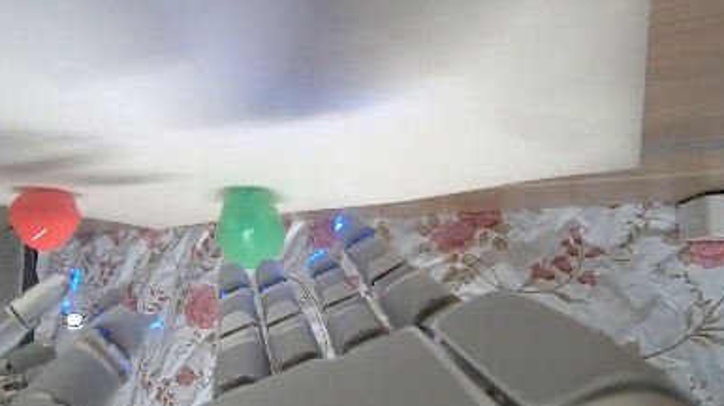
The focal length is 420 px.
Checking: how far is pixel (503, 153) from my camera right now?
Around 31.1 cm
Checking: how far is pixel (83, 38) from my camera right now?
Around 15.2 cm
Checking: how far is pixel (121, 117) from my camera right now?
Around 22.1 cm
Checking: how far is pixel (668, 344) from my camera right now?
Around 55.7 cm
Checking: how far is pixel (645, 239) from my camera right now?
Around 60.1 cm
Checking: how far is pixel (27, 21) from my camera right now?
Around 13.9 cm
